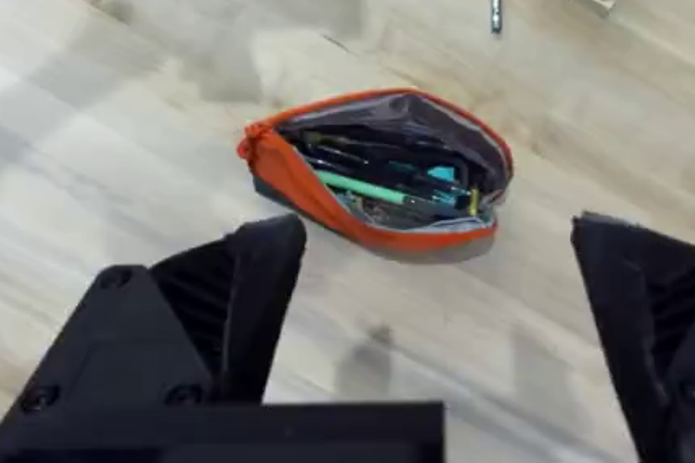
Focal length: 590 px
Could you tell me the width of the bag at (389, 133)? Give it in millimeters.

132 mm.

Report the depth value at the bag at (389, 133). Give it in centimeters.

52.4 cm.

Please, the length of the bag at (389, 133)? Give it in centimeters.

20.9 cm.

